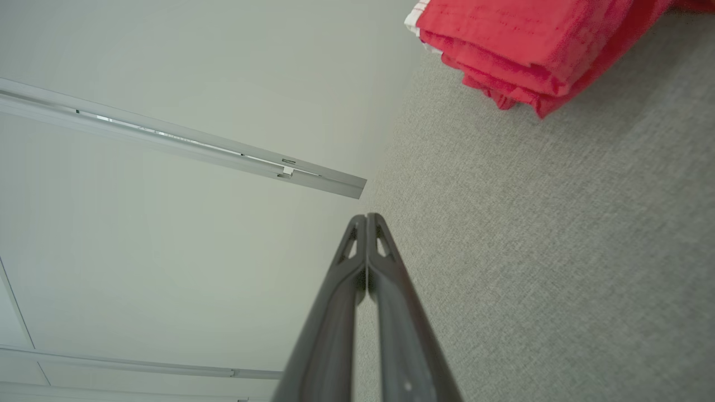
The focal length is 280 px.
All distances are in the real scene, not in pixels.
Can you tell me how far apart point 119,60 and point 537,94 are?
2.606 ft

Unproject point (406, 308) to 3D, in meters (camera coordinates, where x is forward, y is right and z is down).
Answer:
(0.065, 0.012, 0.025)

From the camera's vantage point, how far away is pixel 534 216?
0.497 feet

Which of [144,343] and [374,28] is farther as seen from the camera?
[144,343]

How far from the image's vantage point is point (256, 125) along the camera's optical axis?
686mm

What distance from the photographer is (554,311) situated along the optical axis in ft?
0.431

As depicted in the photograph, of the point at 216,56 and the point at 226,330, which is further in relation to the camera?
the point at 226,330

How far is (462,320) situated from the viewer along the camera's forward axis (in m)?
0.180

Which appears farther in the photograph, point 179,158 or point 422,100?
point 179,158

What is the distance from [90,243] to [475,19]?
1.107 metres

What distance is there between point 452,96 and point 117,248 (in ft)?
3.369

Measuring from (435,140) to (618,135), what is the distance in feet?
0.496

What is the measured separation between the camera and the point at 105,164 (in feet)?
2.256

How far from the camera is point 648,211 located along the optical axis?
0.108 m

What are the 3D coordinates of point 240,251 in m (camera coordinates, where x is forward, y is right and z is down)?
(0.892, -0.376, 0.157)

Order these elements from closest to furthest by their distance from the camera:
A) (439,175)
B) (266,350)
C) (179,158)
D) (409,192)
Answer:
(439,175)
(409,192)
(179,158)
(266,350)

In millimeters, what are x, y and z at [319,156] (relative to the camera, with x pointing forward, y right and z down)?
(749, -101, -127)

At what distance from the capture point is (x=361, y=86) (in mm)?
665

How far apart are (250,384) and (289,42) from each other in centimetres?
141.4

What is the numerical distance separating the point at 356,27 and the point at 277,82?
0.216m

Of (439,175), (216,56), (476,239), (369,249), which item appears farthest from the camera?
(216,56)

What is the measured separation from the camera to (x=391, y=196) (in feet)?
1.056

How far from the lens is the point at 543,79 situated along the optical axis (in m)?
0.110
